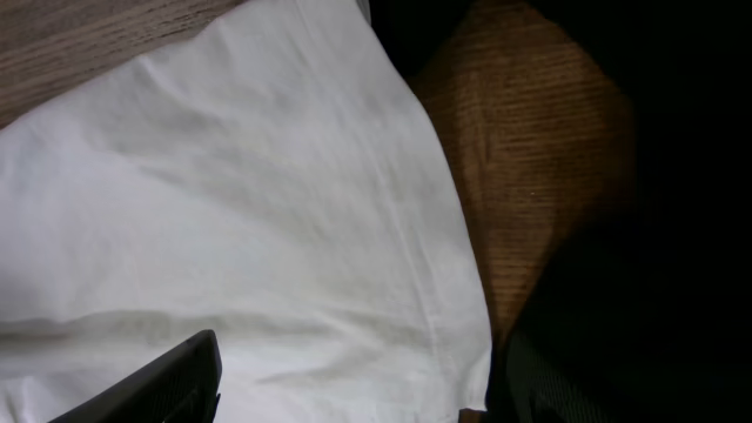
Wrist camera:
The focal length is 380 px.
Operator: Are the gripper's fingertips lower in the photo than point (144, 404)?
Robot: no
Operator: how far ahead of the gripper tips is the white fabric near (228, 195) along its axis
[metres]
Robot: 0.080 m
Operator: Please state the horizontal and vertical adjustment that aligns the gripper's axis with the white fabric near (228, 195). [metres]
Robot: left 0.063 m, then up 0.008 m
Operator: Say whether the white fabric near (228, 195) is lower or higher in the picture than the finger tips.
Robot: higher
